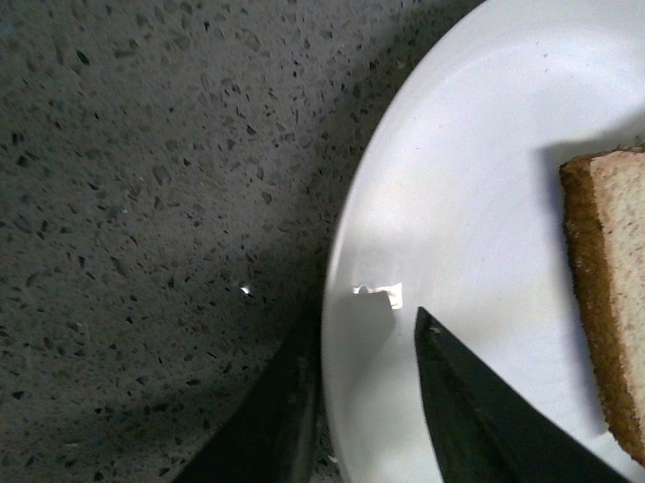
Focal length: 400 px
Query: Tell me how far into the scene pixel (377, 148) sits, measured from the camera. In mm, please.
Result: 92 millimetres
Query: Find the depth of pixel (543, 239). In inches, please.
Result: 4.6 inches
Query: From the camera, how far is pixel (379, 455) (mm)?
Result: 99 millimetres
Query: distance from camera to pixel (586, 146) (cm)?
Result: 12.1 centimetres
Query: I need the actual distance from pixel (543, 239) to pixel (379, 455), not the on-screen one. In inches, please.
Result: 3.0 inches
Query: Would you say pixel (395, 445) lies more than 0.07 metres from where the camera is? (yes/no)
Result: yes
